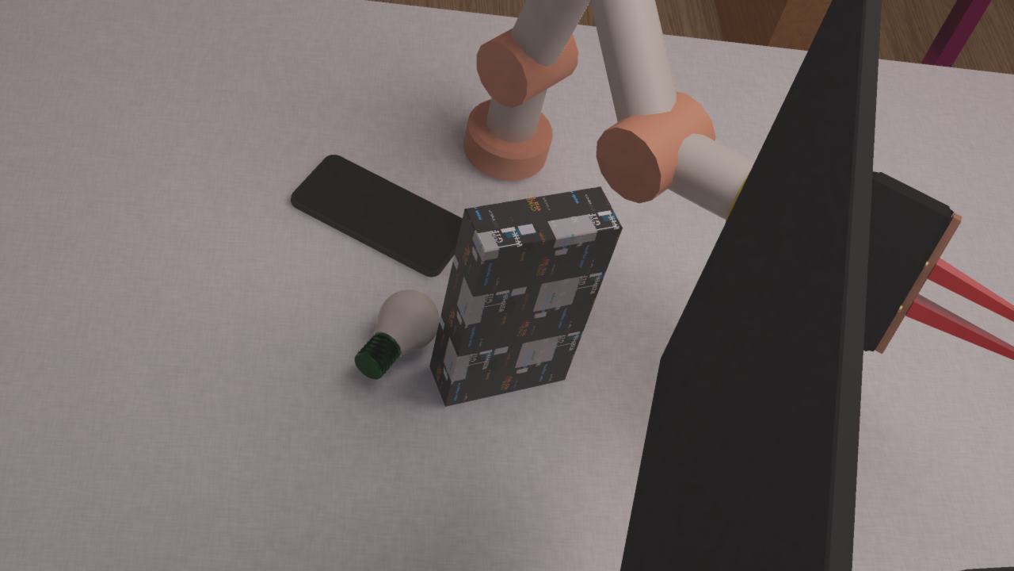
Query: Find the difference in distance from the camera, point [508, 3] versus the bulb near [398, 331].
Result: 1.348 metres.
Query: Next: depth of point [81, 13] minus depth of point [530, 266].
Result: 0.307 metres.
Query: Compared with the phone near [379, 214], is the box near [521, 293] closer to the camera? (Y/N)
Result: Y.
Query: Point [905, 112] — depth?
Result: 1.241 metres.
Query: If you measured straight from point [716, 308] to the box near [521, 293] with a ruler, what would you get?
Result: 0.208 metres.
Query: Point [551, 294] is less than 0.6 metres from camera, true? (Y/N)
Result: N.
Query: Now determine: point [628, 239] or point [716, 308], which is farther from the camera?
Result: Point [628, 239].
Query: What is the Euclidean distance between point [551, 294] and point [530, 266]?
Result: 0.046 metres.
